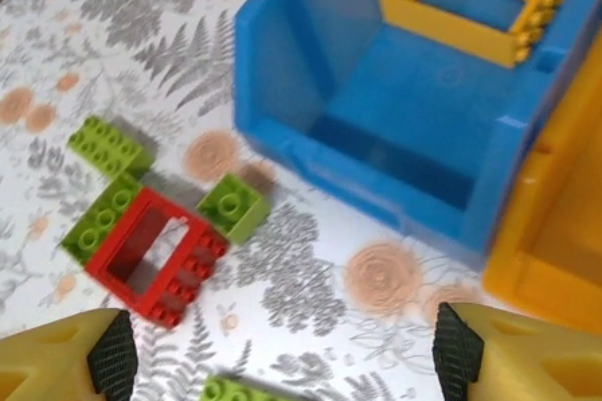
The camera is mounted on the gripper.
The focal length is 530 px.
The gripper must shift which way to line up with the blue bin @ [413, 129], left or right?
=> Right
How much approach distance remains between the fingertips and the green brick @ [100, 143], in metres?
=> Approx. 0.277m
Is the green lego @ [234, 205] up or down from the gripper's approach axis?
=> Down
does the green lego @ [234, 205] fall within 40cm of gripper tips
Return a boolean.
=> True
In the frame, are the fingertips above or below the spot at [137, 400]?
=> Above
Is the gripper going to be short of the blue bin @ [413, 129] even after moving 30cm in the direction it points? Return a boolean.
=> False
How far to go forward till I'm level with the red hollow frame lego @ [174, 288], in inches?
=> Approx. 6.4in
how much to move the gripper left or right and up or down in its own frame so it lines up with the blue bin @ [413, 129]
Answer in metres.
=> Right 0.086m, down 0.068m
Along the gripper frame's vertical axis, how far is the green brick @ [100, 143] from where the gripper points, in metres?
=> Down 0.100m
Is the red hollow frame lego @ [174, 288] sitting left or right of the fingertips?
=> Left
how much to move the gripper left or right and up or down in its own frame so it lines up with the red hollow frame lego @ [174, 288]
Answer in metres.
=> Left 0.059m, down 0.135m
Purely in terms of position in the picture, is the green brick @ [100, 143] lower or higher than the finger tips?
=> Higher
